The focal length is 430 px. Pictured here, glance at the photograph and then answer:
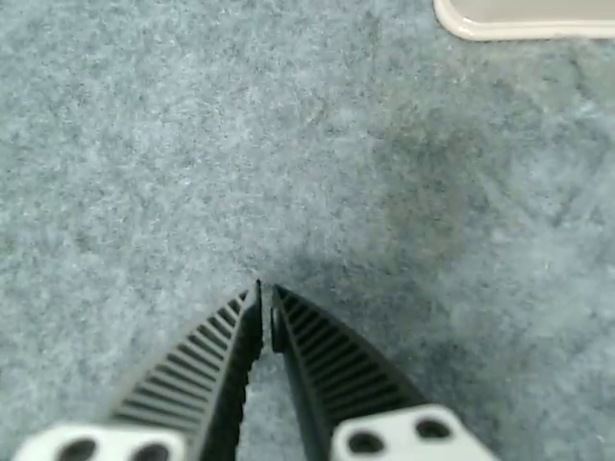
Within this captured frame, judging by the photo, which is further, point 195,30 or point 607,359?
point 195,30

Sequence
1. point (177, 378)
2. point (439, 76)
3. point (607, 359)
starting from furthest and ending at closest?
point (439, 76) > point (607, 359) > point (177, 378)

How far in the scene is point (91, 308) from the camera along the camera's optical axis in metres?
0.162

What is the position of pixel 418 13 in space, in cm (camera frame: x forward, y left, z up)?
(18.5, -4.7, 9.2)

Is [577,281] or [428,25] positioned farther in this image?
[428,25]

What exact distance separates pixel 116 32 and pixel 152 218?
8.6 cm

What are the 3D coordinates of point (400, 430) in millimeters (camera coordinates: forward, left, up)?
(71, -15, -32)

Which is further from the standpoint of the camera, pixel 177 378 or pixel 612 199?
pixel 612 199

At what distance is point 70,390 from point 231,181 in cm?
9.6

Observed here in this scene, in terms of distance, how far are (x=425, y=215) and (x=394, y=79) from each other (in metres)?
0.059

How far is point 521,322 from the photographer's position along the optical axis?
0.506 ft

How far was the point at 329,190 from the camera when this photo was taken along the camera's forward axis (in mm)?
169

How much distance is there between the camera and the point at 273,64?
18.3cm

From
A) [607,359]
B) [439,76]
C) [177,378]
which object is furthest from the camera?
[439,76]

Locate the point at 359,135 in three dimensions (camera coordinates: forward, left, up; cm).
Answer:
(17.3, -2.1, 3.8)

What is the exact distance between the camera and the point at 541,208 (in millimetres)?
163

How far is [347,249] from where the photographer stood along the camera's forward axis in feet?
0.535

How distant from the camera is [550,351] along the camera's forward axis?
5.96 inches

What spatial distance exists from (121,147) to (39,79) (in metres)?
0.050

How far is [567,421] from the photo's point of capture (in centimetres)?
14.6

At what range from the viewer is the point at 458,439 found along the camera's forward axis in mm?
70

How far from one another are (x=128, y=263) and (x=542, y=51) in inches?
7.32

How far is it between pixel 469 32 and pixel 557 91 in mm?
43
